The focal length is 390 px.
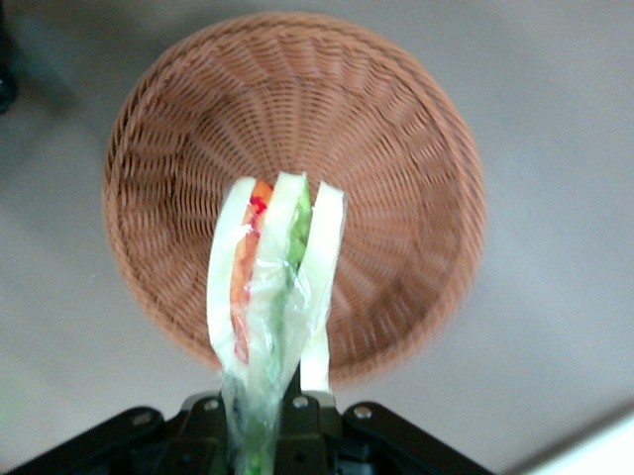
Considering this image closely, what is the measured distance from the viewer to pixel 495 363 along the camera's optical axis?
37.6 cm

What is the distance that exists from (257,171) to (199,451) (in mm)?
259

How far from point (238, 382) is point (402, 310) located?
0.727 ft

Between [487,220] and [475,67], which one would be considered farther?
[487,220]

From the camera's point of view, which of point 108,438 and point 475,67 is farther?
point 475,67

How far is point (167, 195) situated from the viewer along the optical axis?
33.6 centimetres

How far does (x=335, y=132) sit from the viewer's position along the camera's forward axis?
0.306 m

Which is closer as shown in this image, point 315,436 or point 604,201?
point 315,436

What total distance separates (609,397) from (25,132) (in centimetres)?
60.6

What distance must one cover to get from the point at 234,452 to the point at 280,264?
0.062 m

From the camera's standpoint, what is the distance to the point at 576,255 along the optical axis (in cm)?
33.6

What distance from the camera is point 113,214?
11.94 inches

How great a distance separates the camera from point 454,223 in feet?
0.944

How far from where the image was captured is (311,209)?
0.154 metres

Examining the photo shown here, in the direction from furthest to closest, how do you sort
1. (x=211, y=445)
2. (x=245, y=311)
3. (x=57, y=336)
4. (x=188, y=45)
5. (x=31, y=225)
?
(x=57, y=336) > (x=31, y=225) > (x=188, y=45) > (x=245, y=311) > (x=211, y=445)

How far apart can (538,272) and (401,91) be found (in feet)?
0.684

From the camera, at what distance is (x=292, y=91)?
0.300 metres

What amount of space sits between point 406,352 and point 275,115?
220 millimetres

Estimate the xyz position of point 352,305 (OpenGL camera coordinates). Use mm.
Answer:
(30, -58, -353)

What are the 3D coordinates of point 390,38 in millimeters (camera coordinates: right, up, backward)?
(55, 159, -296)

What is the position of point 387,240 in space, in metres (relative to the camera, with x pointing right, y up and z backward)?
(0.058, 0.001, -0.330)

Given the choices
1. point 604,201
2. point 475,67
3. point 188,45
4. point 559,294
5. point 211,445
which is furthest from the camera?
point 559,294

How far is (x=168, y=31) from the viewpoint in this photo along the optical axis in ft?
1.010
